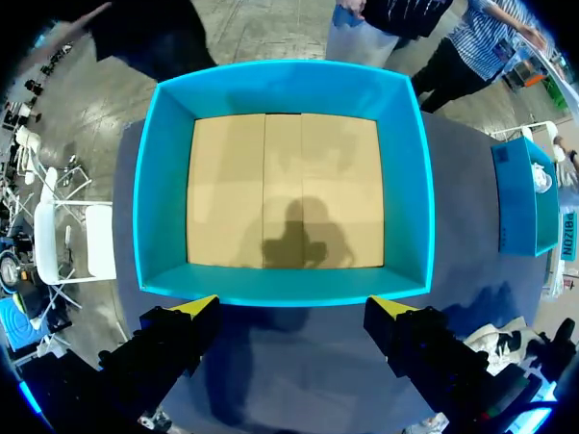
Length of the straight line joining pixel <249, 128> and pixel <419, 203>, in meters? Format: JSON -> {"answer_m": 0.30}
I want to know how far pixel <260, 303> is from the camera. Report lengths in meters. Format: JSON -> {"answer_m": 0.20}
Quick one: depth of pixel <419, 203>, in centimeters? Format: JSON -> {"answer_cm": 22}
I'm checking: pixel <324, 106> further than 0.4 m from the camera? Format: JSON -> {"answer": false}
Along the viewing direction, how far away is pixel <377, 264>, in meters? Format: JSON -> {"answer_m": 0.33}
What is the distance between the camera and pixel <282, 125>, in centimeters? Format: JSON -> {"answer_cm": 34}
